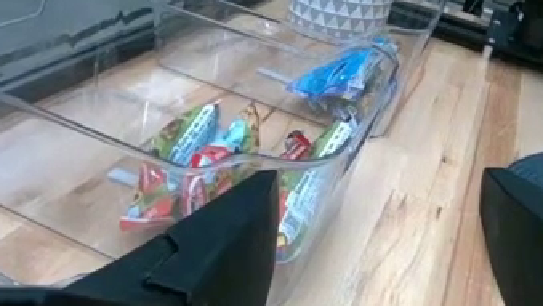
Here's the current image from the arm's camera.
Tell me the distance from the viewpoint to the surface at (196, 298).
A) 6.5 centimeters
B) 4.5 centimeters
A)
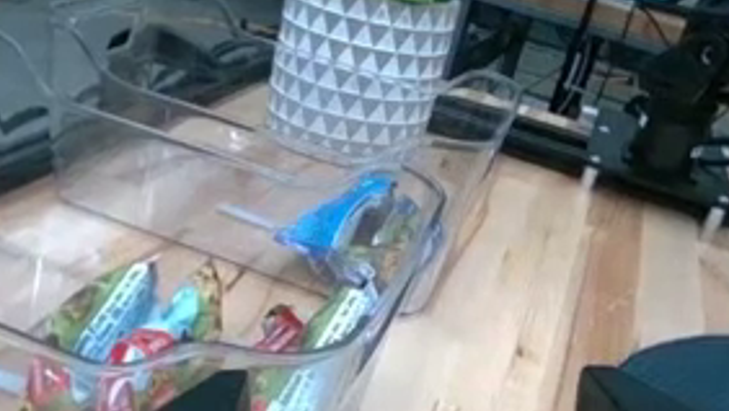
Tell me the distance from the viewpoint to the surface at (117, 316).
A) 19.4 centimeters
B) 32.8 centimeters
B)
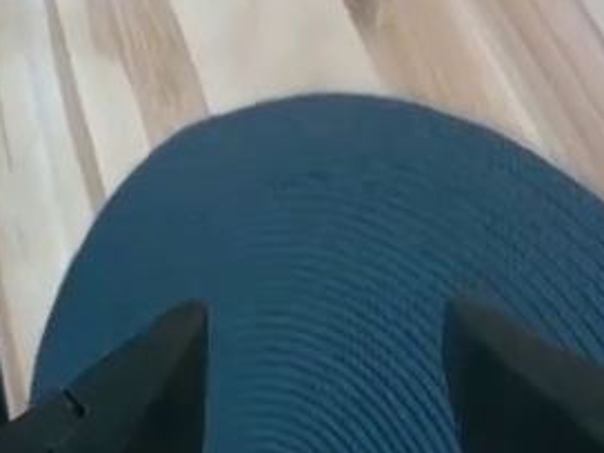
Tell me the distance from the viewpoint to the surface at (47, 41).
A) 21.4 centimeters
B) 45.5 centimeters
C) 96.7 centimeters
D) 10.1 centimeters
B)
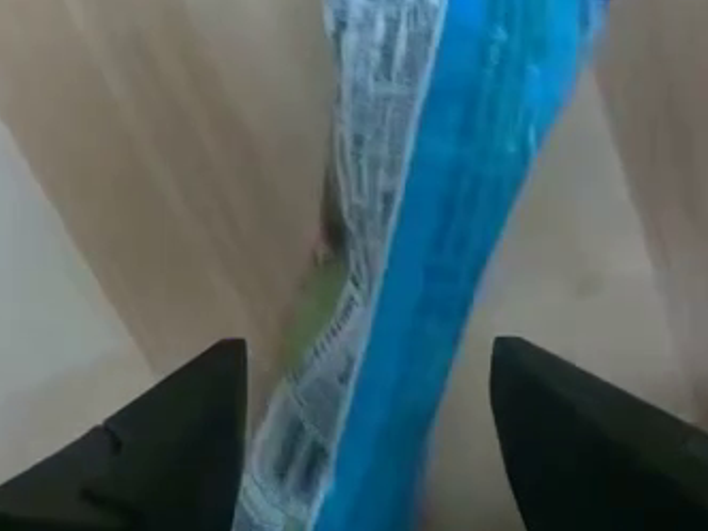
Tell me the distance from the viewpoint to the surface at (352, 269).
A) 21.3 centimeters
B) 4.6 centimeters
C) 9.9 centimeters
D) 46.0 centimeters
C)
